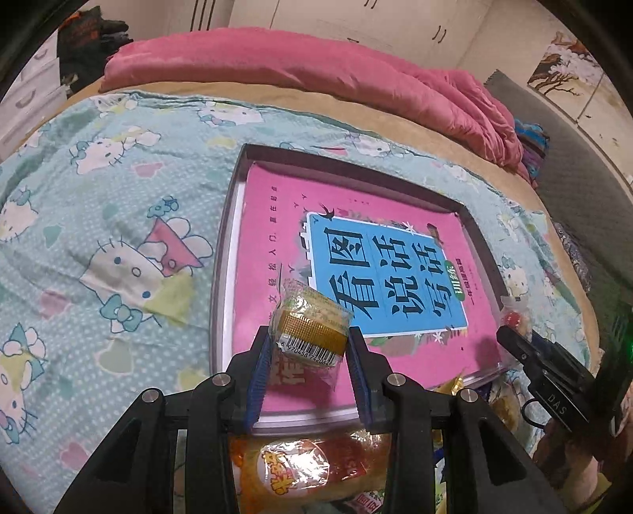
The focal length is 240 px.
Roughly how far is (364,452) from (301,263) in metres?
0.14

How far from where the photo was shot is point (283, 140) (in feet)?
0.92

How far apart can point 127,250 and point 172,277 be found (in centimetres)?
4.8

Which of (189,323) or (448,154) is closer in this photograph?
(189,323)

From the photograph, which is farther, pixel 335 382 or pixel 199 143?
pixel 199 143

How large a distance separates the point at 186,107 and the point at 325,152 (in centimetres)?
22.3

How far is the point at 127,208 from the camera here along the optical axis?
0.16 m

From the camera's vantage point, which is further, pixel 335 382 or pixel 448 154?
pixel 448 154

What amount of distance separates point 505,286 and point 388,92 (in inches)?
20.26

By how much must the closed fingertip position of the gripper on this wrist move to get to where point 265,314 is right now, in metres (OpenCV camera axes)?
(-0.031, -0.006, 0.027)

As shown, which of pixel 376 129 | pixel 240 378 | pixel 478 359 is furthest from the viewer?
pixel 376 129

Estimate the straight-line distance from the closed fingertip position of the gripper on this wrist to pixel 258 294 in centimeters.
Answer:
5.2

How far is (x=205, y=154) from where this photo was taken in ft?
0.73

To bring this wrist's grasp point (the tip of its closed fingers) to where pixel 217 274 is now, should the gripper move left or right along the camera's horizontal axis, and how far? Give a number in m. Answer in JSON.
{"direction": "left", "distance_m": 0.056}

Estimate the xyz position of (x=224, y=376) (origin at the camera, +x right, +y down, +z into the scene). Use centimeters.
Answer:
(-3.0, 3.6, 7.4)

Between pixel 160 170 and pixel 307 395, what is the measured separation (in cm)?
23.6

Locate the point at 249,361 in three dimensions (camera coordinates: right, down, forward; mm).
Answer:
(-23, 34, 85)

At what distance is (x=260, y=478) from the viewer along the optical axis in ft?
0.28

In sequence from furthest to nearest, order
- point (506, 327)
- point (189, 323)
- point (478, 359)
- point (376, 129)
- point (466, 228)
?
point (376, 129) → point (466, 228) → point (478, 359) → point (506, 327) → point (189, 323)

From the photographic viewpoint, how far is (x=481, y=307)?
23.6cm

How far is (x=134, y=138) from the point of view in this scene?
20.5 cm

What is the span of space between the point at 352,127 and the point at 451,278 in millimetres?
288

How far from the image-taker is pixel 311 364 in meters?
0.12

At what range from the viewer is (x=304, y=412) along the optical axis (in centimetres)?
13.1

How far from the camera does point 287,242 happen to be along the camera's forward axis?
0.20 metres

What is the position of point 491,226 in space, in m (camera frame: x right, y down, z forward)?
(0.323, -0.080, 0.348)

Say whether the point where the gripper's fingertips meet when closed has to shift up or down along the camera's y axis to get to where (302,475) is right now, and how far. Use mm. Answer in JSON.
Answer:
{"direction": "down", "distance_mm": 68}
